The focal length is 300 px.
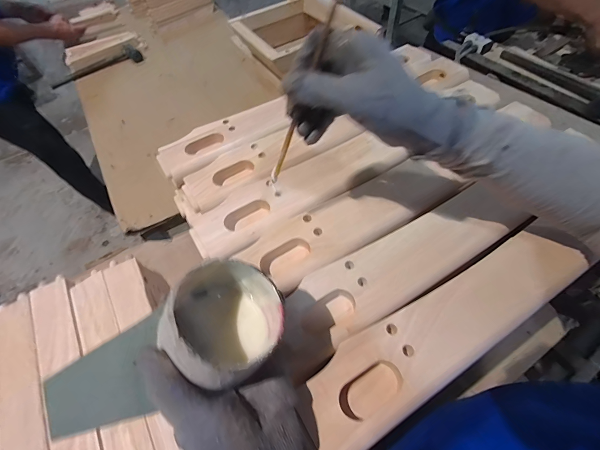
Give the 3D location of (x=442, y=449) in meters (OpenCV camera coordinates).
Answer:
(0.127, 0.199, 0.270)

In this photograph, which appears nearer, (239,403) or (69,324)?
(239,403)

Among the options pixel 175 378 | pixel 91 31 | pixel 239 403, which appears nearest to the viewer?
pixel 175 378

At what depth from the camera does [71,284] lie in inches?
15.96

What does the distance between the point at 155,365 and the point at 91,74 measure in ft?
4.208

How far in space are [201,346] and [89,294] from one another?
261 mm

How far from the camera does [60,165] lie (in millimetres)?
1294

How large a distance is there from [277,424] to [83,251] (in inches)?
71.31

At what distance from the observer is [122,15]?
52.90 inches

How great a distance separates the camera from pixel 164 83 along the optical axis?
1.053m

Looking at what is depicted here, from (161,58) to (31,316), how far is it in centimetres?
107.0

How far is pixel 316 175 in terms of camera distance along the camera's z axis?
1.316 feet

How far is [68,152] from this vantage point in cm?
130.8

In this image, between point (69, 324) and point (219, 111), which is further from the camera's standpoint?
point (219, 111)

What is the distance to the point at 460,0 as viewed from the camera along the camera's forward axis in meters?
0.958

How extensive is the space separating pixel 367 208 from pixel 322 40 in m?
0.194

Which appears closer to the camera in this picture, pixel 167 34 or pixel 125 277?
pixel 125 277

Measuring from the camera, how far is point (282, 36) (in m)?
1.157

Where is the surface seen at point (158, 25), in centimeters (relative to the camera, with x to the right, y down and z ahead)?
(-58.5, -82.4, 126.1)

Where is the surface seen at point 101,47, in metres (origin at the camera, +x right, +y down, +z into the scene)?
(-0.740, -0.662, 1.135)

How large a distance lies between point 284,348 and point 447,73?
1.659 feet

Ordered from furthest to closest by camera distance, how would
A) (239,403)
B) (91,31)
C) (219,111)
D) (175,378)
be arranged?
(91,31), (219,111), (239,403), (175,378)

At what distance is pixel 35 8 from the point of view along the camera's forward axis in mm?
1190
